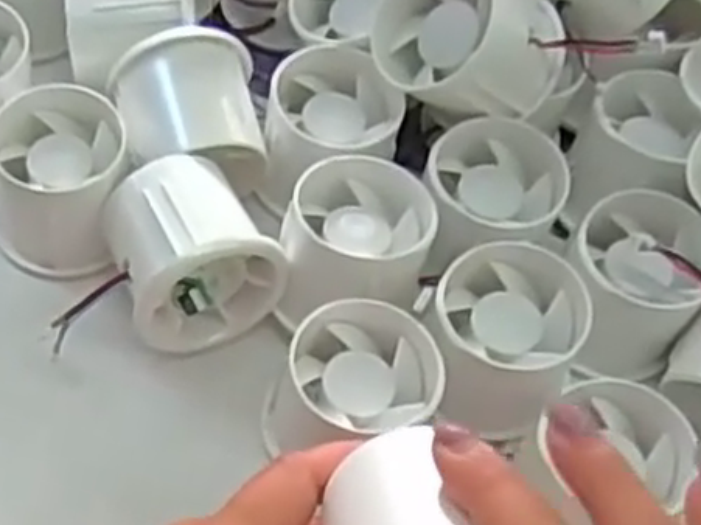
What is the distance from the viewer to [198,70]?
41.9 cm

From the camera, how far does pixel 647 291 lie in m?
0.409

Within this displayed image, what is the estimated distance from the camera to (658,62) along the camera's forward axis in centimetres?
45.5

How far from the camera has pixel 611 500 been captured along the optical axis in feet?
0.845

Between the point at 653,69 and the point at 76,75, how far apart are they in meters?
0.228

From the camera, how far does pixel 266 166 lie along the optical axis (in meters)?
0.428

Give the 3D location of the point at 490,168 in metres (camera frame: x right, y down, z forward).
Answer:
(0.051, -0.035, 0.427)

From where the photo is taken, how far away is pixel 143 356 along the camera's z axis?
1.291 ft

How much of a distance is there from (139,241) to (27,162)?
0.059 meters

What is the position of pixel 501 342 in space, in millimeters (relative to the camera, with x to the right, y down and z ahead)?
(50, 28, 382)

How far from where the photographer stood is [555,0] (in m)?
0.439

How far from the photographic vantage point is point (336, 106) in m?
0.430

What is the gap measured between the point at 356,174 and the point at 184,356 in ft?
0.303

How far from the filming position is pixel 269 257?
0.387 metres

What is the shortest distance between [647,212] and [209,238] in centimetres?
16.3

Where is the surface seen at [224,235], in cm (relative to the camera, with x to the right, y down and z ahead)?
(-4.5, -0.9, 37.9)
